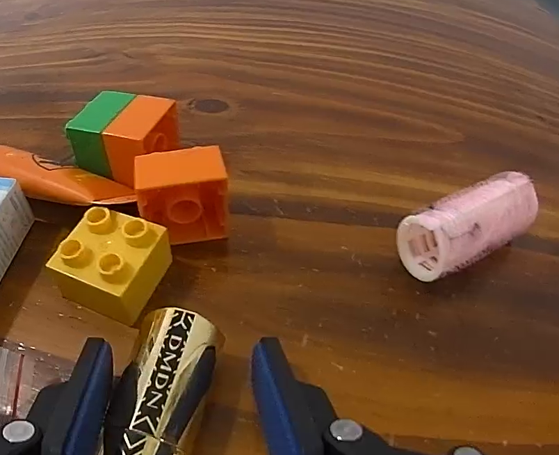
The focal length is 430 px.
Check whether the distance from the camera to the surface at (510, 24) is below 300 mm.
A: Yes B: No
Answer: B
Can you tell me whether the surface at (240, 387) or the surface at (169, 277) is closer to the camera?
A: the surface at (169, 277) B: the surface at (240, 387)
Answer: B
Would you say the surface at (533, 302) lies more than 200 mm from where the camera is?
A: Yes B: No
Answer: B
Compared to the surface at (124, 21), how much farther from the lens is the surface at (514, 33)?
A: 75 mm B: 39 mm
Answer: A
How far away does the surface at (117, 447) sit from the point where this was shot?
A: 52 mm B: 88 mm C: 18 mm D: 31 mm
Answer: B
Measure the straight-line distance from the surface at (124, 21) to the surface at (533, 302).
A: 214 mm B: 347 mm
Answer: B
